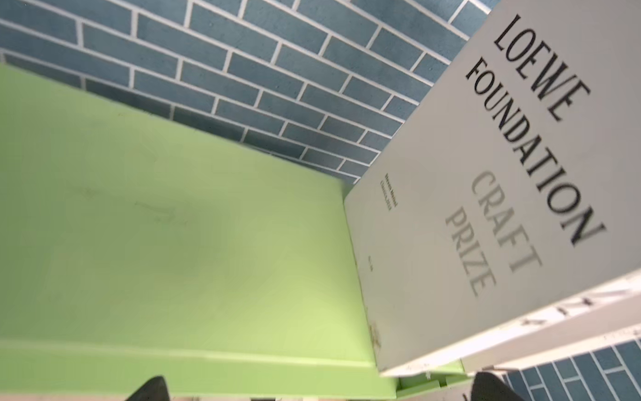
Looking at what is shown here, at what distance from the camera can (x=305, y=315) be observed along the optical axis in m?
0.255

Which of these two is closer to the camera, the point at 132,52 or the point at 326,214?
the point at 326,214

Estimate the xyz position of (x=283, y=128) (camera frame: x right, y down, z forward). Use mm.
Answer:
(-71, -124, 588)

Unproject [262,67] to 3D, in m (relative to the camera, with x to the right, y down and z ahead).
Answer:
(-0.092, -0.192, 0.490)

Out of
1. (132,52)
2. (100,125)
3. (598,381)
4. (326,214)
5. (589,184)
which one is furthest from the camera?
(598,381)

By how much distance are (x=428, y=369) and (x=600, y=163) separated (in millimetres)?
192

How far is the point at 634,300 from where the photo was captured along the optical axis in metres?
0.209

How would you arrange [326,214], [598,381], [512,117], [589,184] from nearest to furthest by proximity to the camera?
[589,184], [512,117], [326,214], [598,381]

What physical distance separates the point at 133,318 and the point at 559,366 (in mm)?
855

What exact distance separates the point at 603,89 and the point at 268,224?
9.47 inches

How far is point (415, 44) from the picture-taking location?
49.4 cm

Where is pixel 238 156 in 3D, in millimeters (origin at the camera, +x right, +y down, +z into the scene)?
(-84, -41, 317)

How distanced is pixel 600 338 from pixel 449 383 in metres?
0.181

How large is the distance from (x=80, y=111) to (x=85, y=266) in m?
0.134

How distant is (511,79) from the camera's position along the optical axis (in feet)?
0.634

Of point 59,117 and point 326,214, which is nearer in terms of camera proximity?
point 59,117

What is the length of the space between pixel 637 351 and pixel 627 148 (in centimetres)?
70.2

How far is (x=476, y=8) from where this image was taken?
462mm

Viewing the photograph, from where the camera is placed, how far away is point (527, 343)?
259 millimetres

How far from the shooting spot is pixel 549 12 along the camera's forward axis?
0.179 meters

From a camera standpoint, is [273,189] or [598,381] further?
[598,381]

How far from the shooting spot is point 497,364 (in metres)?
0.278

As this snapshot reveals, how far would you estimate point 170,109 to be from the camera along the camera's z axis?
0.527m
